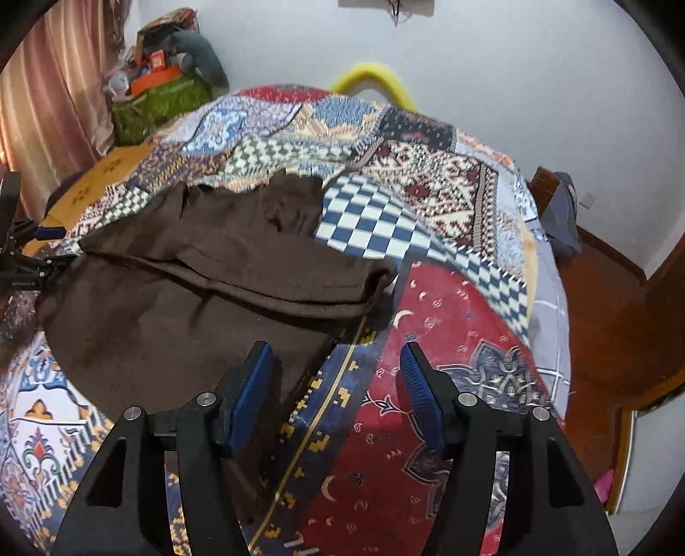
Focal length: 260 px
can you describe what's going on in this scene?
a robot's gripper with blue pads on its fingers is above a bed in a bedroom, where a dark brown piece of clothing is spread out. part of another robot arm shows at the left edge. there's a striped curtain and a pile of stuff in the far left corner, with a pale wall behind the bed.
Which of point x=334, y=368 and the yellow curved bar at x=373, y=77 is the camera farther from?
yellow curved bar at x=373, y=77
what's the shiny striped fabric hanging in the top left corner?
a curtain
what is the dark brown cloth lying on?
a bed with a patterned cover
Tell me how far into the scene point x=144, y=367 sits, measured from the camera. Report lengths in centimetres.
13.5
